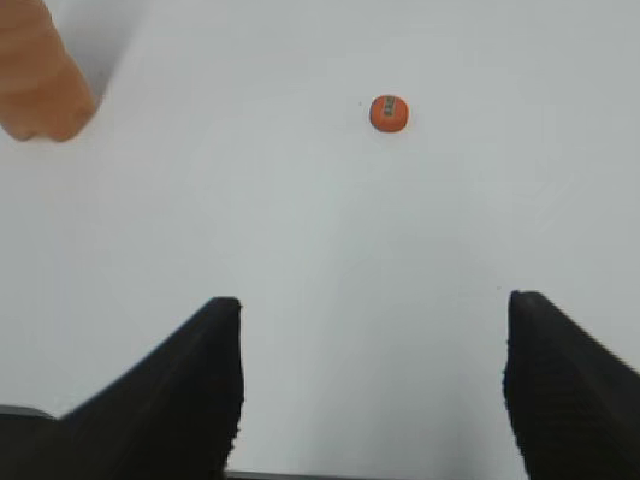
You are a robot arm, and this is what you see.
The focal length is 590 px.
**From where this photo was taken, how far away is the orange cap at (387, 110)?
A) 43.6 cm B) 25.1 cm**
A

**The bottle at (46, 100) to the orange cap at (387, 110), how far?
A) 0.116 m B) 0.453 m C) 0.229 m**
C

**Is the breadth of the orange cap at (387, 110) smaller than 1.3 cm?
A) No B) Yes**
A

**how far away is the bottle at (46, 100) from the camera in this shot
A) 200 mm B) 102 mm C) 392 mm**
C

